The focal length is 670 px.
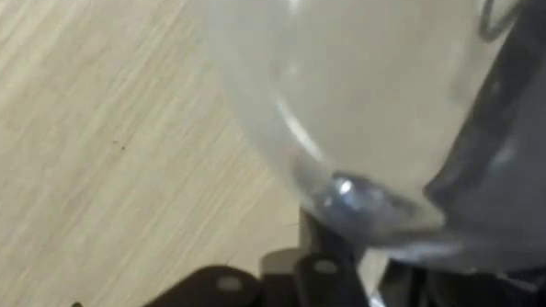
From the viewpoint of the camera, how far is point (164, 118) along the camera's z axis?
29.8 centimetres

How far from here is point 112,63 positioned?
0.264 metres

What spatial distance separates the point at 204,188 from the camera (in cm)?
34.1

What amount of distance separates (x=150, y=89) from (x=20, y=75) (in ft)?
0.201

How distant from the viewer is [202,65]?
0.301 m

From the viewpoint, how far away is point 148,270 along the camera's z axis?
0.333m

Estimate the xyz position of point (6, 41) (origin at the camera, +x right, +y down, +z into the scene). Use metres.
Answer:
(-0.091, -0.038, 0.227)

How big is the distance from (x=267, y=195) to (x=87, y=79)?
152 mm

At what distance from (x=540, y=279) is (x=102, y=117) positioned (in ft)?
0.625

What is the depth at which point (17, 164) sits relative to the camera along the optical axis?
250 millimetres

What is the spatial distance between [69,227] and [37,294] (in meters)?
0.032

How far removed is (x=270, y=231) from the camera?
40.3 cm

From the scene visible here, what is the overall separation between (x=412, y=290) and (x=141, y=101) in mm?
174

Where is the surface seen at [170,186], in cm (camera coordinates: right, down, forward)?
(-4.9, 1.6, 32.0)

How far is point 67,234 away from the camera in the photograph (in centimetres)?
28.4

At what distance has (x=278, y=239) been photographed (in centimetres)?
41.3

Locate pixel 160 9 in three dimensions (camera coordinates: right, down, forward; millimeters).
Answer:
(-46, -58, 270)
